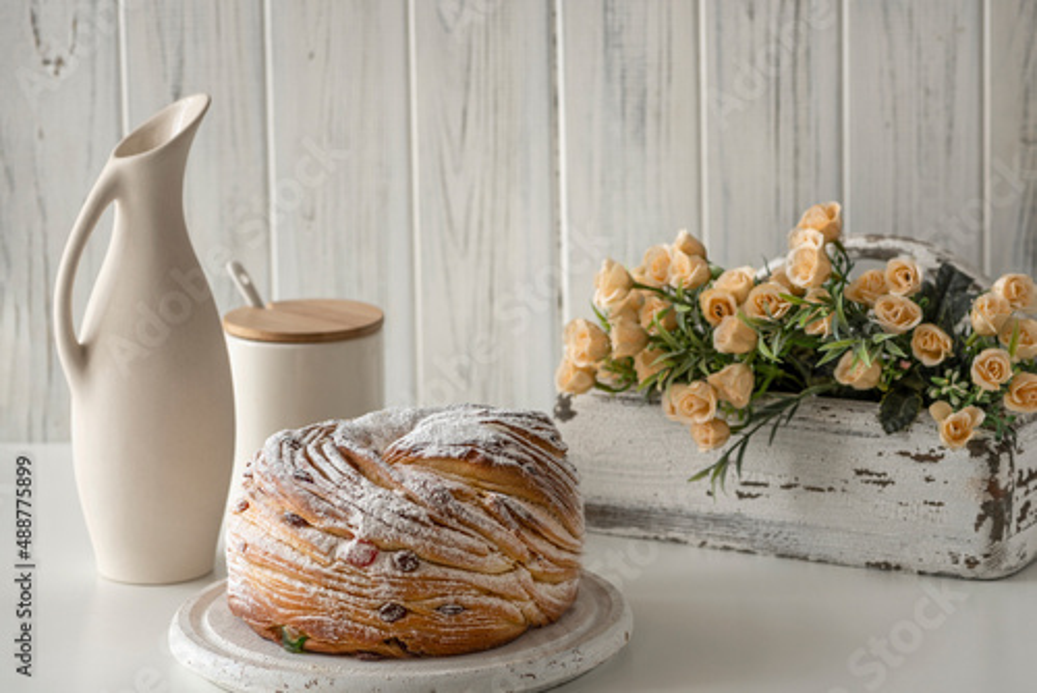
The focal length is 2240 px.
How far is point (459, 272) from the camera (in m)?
1.65
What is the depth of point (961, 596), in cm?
130.3
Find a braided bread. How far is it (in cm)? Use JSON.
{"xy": [405, 534], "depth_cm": 115.2}
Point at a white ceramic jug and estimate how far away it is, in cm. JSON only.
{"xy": [146, 368], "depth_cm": 129.8}
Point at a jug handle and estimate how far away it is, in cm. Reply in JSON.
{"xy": [71, 266], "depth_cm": 130.8}
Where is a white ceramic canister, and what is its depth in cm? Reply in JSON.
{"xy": [301, 368], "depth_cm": 140.1}
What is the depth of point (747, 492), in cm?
138.2
